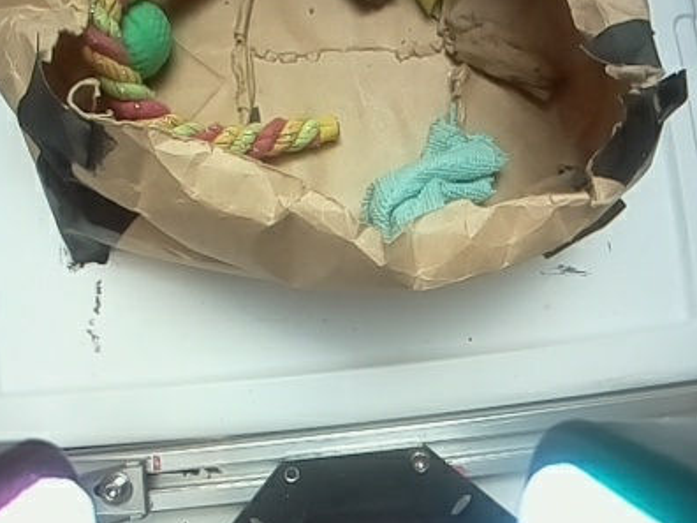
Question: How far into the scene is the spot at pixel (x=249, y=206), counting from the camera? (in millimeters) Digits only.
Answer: 189

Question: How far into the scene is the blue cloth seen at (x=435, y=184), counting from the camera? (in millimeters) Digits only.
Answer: 275

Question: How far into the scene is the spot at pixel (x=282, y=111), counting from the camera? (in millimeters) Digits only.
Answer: 301

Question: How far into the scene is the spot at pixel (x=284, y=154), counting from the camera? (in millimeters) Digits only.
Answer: 298

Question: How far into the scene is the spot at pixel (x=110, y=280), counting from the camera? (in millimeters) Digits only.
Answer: 285

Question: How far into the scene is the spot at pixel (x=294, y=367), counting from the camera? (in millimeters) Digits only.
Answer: 291

